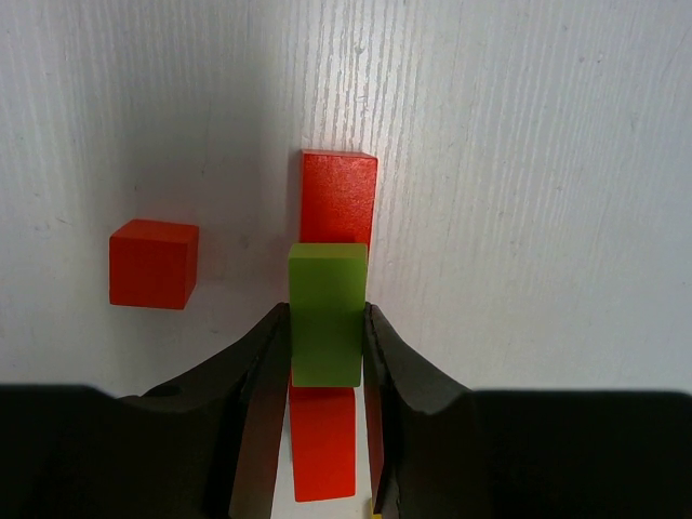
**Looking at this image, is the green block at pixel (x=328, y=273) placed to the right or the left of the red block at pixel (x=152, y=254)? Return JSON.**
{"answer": "right"}

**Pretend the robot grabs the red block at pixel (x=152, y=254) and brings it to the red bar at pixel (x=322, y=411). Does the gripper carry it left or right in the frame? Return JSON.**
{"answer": "right"}

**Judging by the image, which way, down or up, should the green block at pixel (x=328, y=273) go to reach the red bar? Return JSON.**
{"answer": "down"}

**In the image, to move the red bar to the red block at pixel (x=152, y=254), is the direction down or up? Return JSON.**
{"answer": "up"}

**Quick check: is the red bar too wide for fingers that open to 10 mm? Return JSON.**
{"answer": true}

